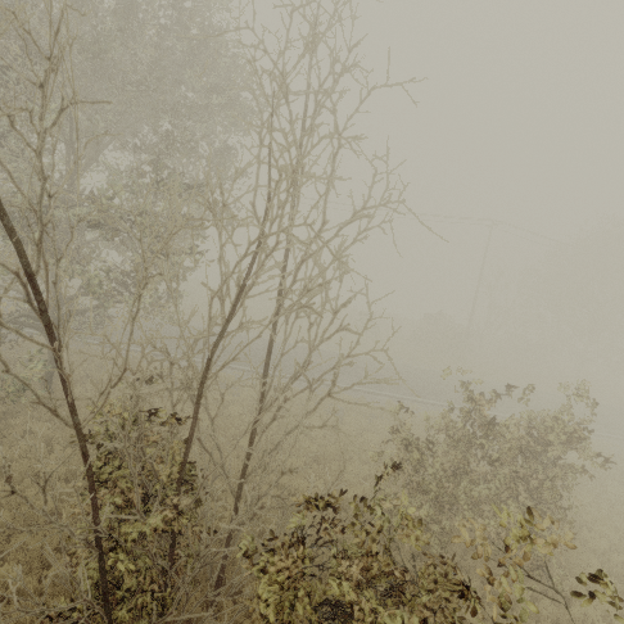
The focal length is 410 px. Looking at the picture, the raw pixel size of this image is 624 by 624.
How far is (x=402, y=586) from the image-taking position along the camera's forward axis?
4.63 metres

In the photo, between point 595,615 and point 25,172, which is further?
point 25,172

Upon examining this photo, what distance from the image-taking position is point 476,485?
10.0 meters

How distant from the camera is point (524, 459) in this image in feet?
34.9

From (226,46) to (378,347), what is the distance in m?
23.5

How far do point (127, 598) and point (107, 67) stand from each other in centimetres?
1429

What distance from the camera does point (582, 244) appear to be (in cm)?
3422

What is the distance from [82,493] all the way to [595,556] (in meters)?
13.5

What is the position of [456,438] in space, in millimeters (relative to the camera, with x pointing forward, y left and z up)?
(9866, -3446, -3010)

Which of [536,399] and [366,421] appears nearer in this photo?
[366,421]

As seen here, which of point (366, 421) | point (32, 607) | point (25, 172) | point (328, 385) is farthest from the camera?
point (328, 385)

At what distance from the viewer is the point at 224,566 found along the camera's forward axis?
24.5 ft

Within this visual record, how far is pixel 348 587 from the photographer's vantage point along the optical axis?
13.8 feet

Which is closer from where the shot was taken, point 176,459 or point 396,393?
point 176,459

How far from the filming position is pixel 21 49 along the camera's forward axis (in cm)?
881

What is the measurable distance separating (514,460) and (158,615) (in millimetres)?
8325

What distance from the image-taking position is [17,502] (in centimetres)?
893

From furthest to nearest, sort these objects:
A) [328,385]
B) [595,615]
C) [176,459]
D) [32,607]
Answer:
1. [328,385]
2. [595,615]
3. [32,607]
4. [176,459]

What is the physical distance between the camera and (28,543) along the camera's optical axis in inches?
305

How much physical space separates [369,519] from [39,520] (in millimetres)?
7664
